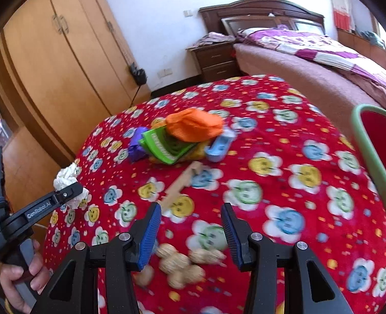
Which is nearer to us in this shot, the spot at (169, 134) or the cardboard strip at (182, 182)?
Answer: the cardboard strip at (182, 182)
What is the depth value of the green carton at (160, 146)?
Answer: about 0.196 m
Give me the depth of the pale blue container at (219, 148).
Answer: about 0.198 m
